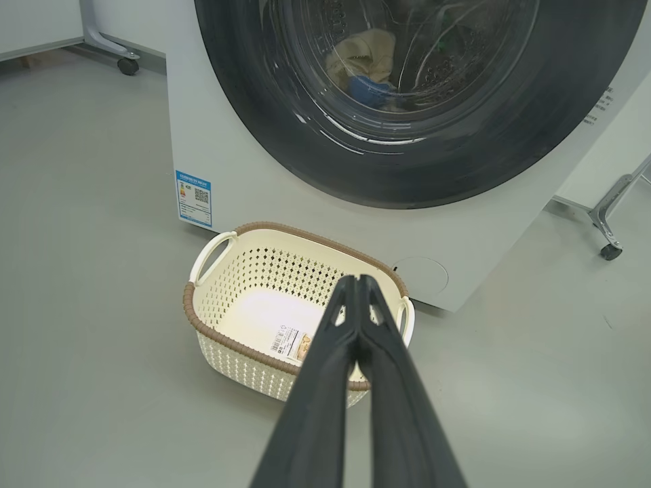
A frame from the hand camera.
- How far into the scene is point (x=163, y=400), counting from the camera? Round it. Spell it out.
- Forty-five centimetres.
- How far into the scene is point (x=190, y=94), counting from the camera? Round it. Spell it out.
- Forty-nine centimetres.
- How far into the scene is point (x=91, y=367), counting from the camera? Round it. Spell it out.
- Forty-seven centimetres.
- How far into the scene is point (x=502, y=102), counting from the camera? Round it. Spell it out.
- Thirty-seven centimetres.
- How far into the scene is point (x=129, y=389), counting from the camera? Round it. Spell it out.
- Forty-six centimetres.
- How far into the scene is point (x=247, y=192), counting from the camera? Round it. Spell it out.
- Fifty-eight centimetres.
